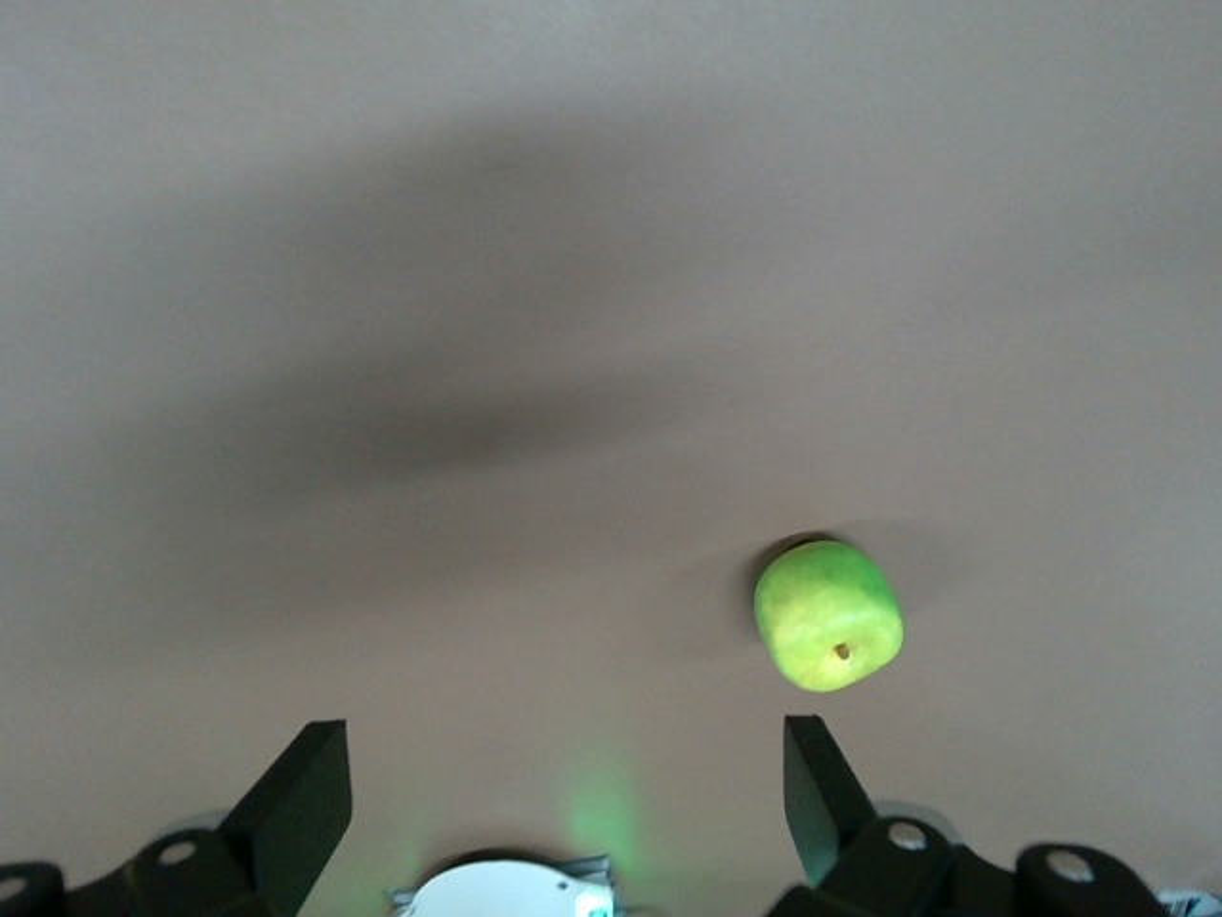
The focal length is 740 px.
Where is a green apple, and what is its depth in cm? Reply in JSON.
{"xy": [829, 619], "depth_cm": 39.0}
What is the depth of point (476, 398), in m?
0.39
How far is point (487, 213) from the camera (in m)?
0.34
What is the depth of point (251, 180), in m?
0.33
